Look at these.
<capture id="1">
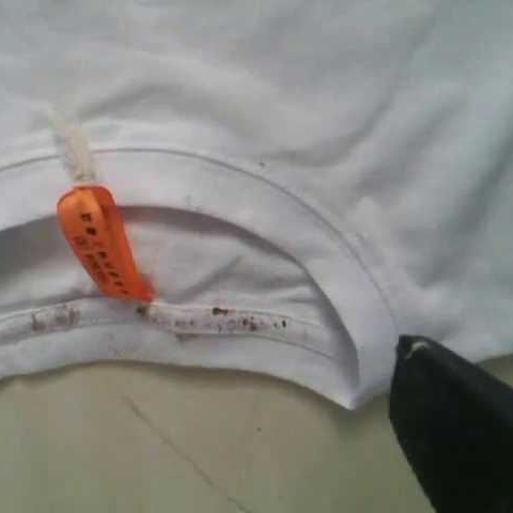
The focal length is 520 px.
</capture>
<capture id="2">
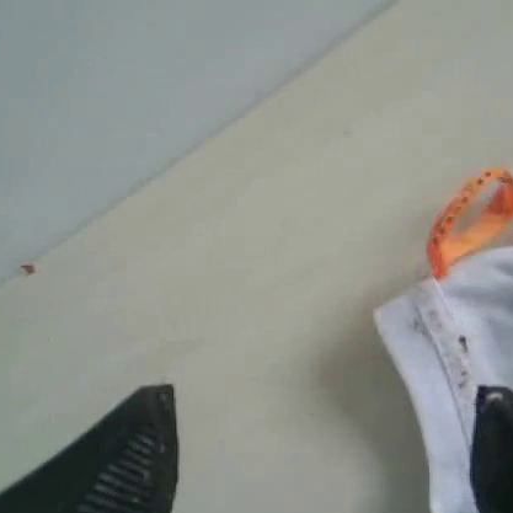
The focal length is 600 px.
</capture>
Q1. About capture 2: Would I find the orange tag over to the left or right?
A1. Right

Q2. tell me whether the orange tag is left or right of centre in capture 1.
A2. Left

